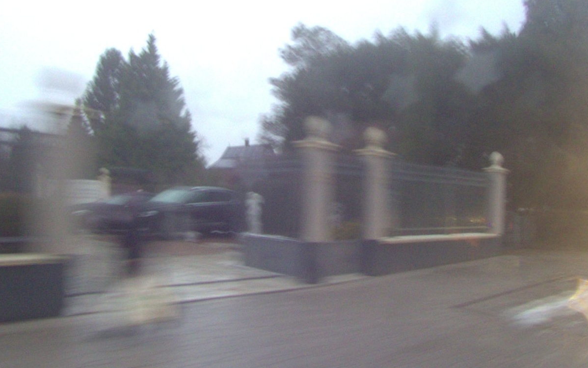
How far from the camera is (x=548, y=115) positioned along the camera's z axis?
15350 mm

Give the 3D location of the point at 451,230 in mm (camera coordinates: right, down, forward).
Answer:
(3676, 1058, 11589)

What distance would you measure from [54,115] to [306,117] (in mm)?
14853

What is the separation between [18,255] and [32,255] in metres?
0.24

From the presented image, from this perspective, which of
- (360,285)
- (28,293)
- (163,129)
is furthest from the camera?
(163,129)

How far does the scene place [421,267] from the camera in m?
10.4

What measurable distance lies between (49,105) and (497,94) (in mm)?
13959

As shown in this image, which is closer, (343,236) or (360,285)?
(360,285)

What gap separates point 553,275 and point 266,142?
49.9 ft

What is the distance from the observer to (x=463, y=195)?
1389 cm

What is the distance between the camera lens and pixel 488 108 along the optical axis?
15994mm

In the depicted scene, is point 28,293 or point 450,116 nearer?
point 28,293

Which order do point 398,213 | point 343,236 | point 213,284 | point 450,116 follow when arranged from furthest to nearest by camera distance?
point 450,116 → point 343,236 → point 398,213 → point 213,284

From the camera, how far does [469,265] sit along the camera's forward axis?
10.9 metres

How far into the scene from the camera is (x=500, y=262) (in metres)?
11.5

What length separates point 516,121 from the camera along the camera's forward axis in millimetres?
15590

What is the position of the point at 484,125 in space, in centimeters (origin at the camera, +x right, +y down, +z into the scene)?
(605, -177, 1606)

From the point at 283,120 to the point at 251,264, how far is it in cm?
1288

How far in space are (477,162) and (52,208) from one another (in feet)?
46.6

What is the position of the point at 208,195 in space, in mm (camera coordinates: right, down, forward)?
(-2820, 365, 15823)

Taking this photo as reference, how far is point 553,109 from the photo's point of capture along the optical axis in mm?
15416

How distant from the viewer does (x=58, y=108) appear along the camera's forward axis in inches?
214
